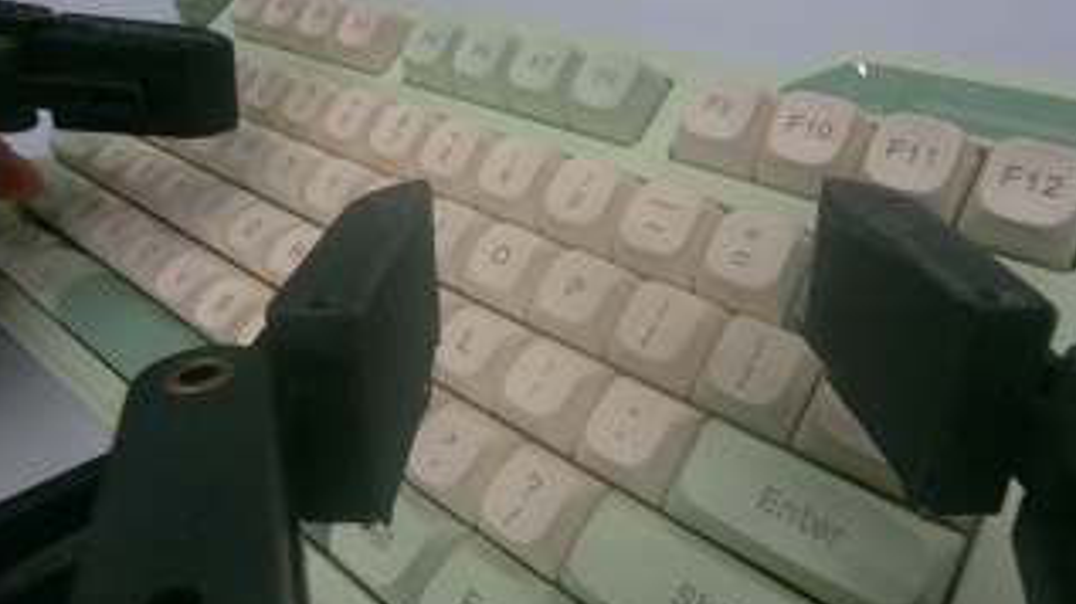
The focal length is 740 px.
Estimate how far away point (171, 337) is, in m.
0.178
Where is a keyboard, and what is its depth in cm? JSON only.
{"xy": [650, 500], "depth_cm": 12.1}
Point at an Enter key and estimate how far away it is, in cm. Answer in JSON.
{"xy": [840, 541], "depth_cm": 10.2}
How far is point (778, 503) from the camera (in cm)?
10.8
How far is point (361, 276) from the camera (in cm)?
7.9
